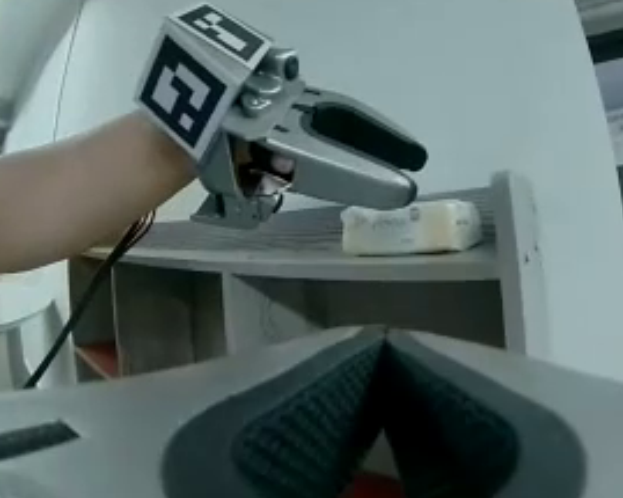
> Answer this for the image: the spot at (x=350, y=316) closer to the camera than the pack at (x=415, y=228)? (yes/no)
no
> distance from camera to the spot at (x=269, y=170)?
9.6 inches
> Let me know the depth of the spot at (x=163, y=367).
24.0 inches
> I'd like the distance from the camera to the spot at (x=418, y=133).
14.2 inches
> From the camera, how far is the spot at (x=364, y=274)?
9.5 inches
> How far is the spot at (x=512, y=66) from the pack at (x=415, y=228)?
8.2 inches
